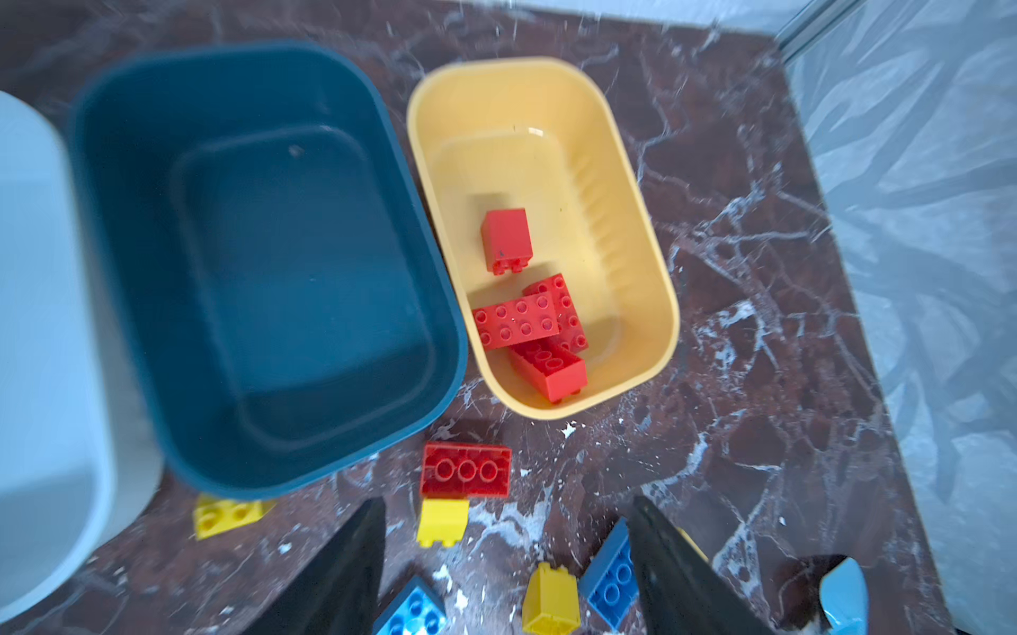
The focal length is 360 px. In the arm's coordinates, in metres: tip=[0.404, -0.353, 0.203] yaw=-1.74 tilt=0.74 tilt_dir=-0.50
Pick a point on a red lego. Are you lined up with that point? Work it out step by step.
Red lego: at (464, 470)
Going straight down, the gripper lands at: (434, 447)
Error right in the image ≈ 0.022 m
Error up in the image ≈ -0.017 m
Image right, in the arm's axes = (cos(yaw), sin(yaw)) = (cos(-1.74), sin(-1.74)) = (-0.168, -0.986)
Image up, in the arm's axes = (-sin(yaw), cos(yaw)) = (0.986, -0.168)
Move = error right × image right + error up × image up = 0.022 × (-0.168, -0.986) + (-0.017) × (0.986, -0.168) = (-0.020, -0.019) m
New position = tip + move = (0.404, -0.353) + (-0.020, -0.019) = (0.384, -0.372) m
Distance to move = √((-0.020)² + (-0.019)²) = 0.028 m
Lined up (within 0.02 m)? 0.028 ≥ 0.02, so no
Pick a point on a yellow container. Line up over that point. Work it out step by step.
Yellow container: at (514, 130)
Going straight down, the gripper lands at: (434, 447)
Error right in the image ≈ 0.063 m
Error up in the image ≈ 0.256 m
Image right, in the arm's axes = (cos(yaw), sin(yaw)) = (cos(-1.74), sin(-1.74)) = (-0.168, -0.986)
Image up, in the arm's axes = (-sin(yaw), cos(yaw)) = (0.986, -0.168)
Move = error right × image right + error up × image up = 0.063 × (-0.168, -0.986) + 0.256 × (0.986, -0.168) = (0.242, -0.105) m
New position = tip + move = (0.404, -0.353) + (0.242, -0.105) = (0.646, -0.458) m
Distance to move = √(0.242² + (-0.105)²) = 0.264 m
Lined up to begin with (within 0.02 m)? 0.264 ≥ 0.02, so no
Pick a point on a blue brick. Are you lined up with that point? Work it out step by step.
Blue brick: at (609, 589)
Going straight down, the gripper lands at: (434, 447)
Error right in the image ≈ 0.137 m
Error up in the image ≈ -0.103 m
Image right, in the arm's axes = (cos(yaw), sin(yaw)) = (cos(-1.74), sin(-1.74)) = (-0.168, -0.986)
Image up, in the arm's axes = (-sin(yaw), cos(yaw)) = (0.986, -0.168)
Move = error right × image right + error up × image up = 0.137 × (-0.168, -0.986) + (-0.103) × (0.986, -0.168) = (-0.125, -0.118) m
New position = tip + move = (0.404, -0.353) + (-0.125, -0.118) = (0.279, -0.471) m
Distance to move = √((-0.125)² + (-0.118)²) = 0.172 m
Lined up (within 0.02 m)? 0.172 ≥ 0.02, so no
